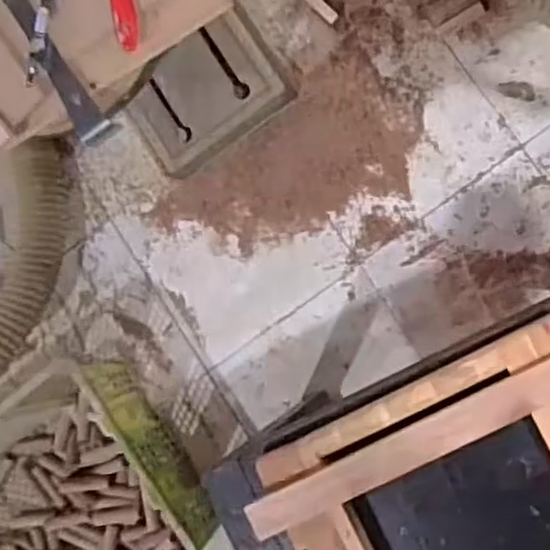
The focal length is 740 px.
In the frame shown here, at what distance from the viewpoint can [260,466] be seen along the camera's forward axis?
2.532 ft

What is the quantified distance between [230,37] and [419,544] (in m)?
0.743

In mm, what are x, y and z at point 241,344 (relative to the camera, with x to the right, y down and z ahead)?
(-47, 106, 1177)

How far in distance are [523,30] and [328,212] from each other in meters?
0.393

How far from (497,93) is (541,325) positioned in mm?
483

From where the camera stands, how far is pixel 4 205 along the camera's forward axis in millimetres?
1302

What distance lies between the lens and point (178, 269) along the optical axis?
1.206 m

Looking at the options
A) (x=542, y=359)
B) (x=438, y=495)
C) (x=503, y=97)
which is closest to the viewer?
(x=542, y=359)

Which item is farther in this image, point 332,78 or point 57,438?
point 57,438

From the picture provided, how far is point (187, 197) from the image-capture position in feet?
3.890

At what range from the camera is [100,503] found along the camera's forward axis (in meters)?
1.225

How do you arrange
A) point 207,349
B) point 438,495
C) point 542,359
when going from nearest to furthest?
1. point 542,359
2. point 438,495
3. point 207,349

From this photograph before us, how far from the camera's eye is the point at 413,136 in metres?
1.072

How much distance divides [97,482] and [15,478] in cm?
17.3

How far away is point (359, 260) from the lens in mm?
1108

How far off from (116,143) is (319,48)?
366mm

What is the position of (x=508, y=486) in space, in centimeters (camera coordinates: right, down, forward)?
(22.9, 20.6, 70.6)

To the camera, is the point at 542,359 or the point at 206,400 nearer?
the point at 542,359

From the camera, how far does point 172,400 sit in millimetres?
1213

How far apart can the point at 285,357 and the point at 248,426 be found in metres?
0.120

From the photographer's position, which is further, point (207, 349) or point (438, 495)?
point (207, 349)

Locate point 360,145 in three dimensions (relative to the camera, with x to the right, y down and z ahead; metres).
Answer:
(0.130, -0.196, 1.094)

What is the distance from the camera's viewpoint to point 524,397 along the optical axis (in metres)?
0.663
